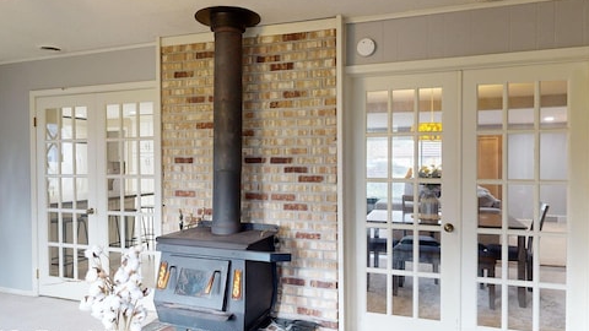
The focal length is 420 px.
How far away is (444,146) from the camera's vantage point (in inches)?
114

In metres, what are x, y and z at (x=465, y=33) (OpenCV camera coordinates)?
(1.12, -0.86, 2.75)

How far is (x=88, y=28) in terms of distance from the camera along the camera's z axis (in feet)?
10.3

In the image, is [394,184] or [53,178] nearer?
[394,184]

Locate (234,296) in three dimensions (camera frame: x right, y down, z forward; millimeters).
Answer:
(-370, 808, 2576)

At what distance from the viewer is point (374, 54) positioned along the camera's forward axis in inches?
115

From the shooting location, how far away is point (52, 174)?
4.00 m

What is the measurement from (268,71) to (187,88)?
0.70 meters

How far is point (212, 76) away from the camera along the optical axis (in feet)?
10.6

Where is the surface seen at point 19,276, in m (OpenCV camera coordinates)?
(-2.74, 1.10, 4.10)

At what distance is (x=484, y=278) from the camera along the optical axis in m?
2.85

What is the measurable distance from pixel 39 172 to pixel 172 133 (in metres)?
1.66

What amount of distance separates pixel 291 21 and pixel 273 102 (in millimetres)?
591

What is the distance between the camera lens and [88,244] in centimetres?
394

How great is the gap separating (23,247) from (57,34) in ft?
7.07

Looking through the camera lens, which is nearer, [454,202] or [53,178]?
[454,202]

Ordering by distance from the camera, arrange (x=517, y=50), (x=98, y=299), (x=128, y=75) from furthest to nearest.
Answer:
1. (x=128, y=75)
2. (x=517, y=50)
3. (x=98, y=299)

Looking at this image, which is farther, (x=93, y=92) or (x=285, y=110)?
(x=93, y=92)

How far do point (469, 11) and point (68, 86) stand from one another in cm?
345

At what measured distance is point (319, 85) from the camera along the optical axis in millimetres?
2969

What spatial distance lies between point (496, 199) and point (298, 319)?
161 cm

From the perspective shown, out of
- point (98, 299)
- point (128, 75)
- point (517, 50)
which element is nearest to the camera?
point (98, 299)

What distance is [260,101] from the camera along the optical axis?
3.12 m
